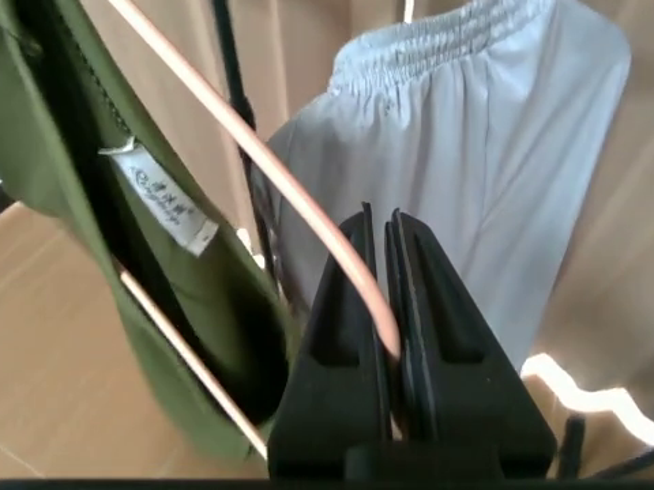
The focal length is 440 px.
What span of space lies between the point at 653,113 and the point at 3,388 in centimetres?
155.8

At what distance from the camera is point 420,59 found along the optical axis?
348 millimetres

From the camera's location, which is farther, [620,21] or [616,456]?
[616,456]

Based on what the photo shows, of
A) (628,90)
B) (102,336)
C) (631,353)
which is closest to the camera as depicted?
(628,90)

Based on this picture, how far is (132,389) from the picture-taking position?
1.206 metres

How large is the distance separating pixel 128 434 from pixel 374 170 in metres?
1.082

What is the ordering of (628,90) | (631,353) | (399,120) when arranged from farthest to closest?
(631,353), (628,90), (399,120)

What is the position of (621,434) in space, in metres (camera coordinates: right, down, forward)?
(0.725, 0.467, 1.050)

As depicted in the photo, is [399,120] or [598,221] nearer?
[399,120]

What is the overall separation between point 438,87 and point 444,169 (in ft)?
0.308

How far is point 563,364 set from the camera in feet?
3.669

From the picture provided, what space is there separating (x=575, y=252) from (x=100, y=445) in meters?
1.187

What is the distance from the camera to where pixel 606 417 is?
1072 mm

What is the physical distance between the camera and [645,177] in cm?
60.9

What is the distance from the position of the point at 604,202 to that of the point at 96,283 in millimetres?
1344

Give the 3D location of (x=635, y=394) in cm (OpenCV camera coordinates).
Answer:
(73.8, 35.7, 102.0)

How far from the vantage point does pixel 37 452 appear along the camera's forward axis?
1138 mm

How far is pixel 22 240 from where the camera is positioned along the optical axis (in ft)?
4.810

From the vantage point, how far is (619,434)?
3.447 ft

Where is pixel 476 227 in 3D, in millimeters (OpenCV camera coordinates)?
(185, -22, 542)

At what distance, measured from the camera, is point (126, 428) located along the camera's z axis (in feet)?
3.792

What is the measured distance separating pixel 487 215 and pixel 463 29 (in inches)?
9.52

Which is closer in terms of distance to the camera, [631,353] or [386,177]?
[386,177]
